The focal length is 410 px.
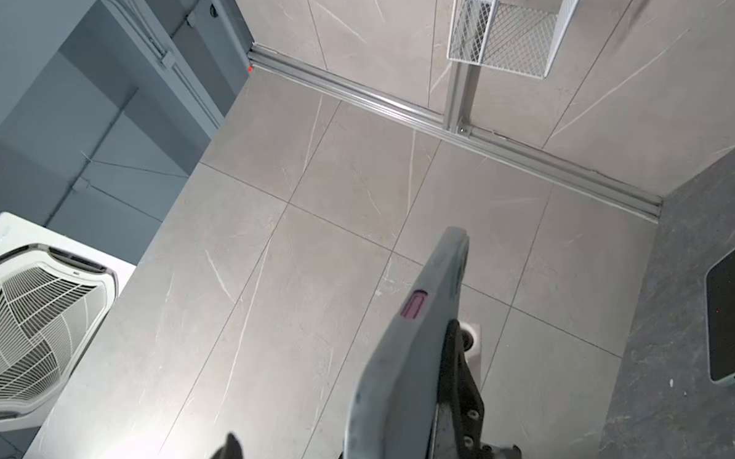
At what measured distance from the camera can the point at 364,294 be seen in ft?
2.728

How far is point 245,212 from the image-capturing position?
0.911 meters

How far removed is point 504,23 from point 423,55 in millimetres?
228

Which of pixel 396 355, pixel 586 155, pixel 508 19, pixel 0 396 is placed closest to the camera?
pixel 396 355

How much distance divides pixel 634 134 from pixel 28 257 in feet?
7.584

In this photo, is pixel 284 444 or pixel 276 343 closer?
pixel 284 444

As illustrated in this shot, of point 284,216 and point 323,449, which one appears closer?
point 323,449

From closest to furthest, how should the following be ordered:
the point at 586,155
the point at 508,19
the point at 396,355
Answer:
1. the point at 396,355
2. the point at 508,19
3. the point at 586,155

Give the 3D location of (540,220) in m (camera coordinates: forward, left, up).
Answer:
(0.846, -0.354, 0.016)

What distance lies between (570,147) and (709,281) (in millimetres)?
363

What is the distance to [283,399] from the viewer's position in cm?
78.6

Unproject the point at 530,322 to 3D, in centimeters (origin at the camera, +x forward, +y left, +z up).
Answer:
(78.8, -31.0, -16.6)

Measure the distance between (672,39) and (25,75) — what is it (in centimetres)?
235.9

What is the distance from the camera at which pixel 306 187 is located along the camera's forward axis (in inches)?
36.01

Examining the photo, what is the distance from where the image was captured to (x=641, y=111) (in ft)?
2.142

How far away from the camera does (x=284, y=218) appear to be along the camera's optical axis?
0.898 meters

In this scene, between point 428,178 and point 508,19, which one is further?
point 428,178

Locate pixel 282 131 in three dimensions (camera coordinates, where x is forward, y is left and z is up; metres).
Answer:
(0.964, 0.200, 0.214)

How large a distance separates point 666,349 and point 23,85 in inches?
96.27

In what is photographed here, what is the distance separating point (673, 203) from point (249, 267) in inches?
31.56

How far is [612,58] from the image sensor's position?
59.8 centimetres

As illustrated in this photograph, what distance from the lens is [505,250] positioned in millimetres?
834

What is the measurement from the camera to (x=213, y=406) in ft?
2.602
